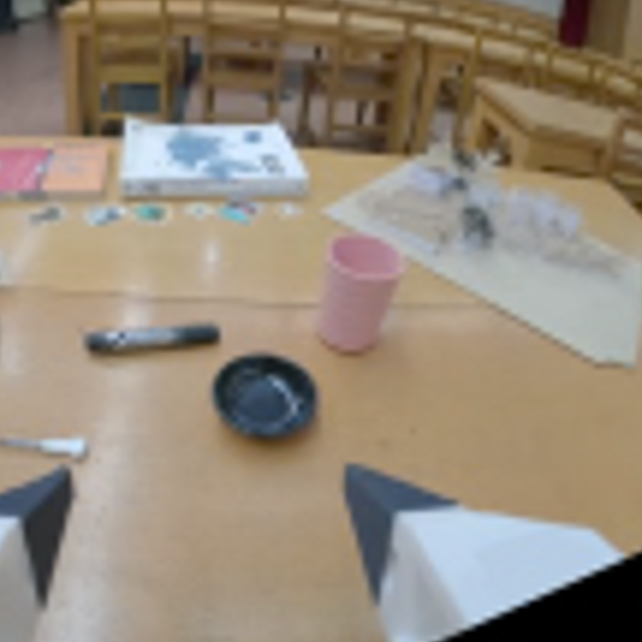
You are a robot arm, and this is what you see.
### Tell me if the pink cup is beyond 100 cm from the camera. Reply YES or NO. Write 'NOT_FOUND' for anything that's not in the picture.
NO.

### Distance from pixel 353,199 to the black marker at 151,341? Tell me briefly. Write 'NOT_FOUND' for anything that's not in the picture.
It comes to 44.7 cm.

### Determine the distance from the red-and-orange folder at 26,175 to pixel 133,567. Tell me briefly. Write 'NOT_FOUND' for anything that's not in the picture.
Close to 61.8 cm.

